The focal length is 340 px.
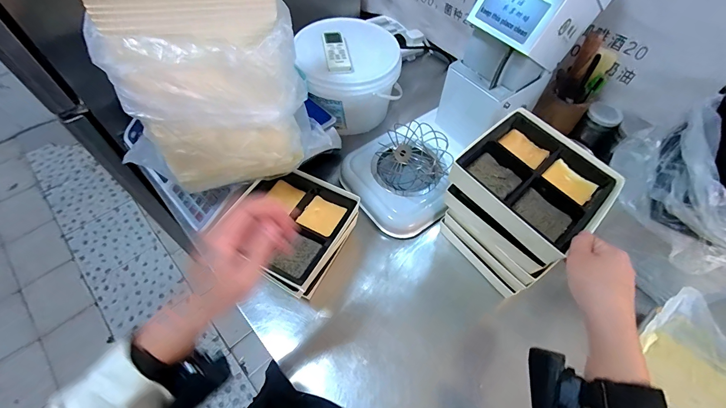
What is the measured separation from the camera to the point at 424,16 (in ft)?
2.988

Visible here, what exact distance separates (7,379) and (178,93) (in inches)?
53.09

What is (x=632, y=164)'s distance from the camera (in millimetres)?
527

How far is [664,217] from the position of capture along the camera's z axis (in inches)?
17.76

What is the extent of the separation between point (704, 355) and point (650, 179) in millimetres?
290

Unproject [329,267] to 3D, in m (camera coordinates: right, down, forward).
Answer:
(-0.061, 0.115, 0.610)

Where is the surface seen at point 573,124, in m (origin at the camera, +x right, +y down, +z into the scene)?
(0.441, -0.166, 0.705)

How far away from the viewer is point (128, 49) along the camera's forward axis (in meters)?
0.323

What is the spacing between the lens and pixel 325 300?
1.910ft

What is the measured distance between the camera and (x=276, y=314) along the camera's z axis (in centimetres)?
56.3

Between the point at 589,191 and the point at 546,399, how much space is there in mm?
293

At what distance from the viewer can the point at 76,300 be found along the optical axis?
4.161 ft

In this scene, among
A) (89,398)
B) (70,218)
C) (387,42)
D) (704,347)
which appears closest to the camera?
(89,398)

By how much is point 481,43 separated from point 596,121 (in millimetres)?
309

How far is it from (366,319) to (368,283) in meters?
0.062

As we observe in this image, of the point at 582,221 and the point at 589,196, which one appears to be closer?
the point at 582,221

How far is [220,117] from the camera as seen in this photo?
1.347ft

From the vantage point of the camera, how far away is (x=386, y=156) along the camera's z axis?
0.684 metres

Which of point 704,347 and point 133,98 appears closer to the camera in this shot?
point 133,98

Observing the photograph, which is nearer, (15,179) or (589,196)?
(589,196)

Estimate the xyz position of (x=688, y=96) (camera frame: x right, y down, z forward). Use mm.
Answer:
(575, -190, 595)

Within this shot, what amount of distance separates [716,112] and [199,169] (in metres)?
0.712

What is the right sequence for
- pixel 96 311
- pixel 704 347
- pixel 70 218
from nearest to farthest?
pixel 704 347 → pixel 96 311 → pixel 70 218
